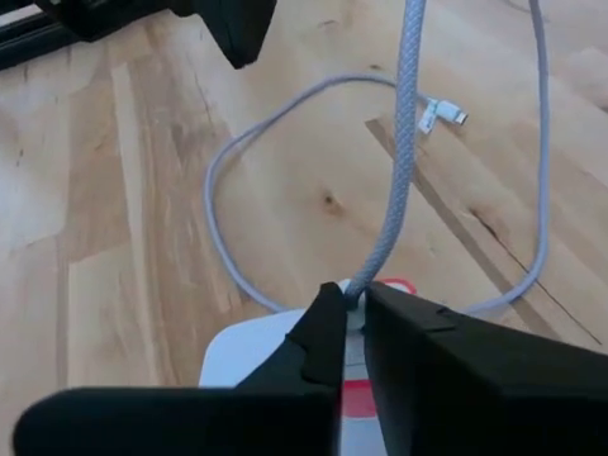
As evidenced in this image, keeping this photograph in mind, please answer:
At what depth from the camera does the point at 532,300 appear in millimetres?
177

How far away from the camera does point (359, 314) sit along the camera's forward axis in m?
0.093

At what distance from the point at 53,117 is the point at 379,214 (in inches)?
10.81

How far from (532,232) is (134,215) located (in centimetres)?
22.0

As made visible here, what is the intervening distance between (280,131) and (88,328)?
0.163 meters

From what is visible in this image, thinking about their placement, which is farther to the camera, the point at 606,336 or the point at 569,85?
the point at 569,85

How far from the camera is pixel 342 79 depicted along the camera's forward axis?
11.61 inches

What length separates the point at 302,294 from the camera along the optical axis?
0.199 m

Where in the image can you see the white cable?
(397, 165)

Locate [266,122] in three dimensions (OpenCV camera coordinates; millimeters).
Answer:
(-26, -72, 282)

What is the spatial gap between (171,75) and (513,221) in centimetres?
27.6

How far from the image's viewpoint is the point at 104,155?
0.287 meters

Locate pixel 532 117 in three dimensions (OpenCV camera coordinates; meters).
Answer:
(0.137, -0.066, 0.244)

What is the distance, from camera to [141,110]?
12.26 inches

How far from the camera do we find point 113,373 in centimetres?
18.9

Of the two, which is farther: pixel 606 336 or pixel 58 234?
pixel 58 234

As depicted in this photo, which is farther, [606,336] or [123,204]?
[123,204]

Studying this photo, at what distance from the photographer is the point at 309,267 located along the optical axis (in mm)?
208
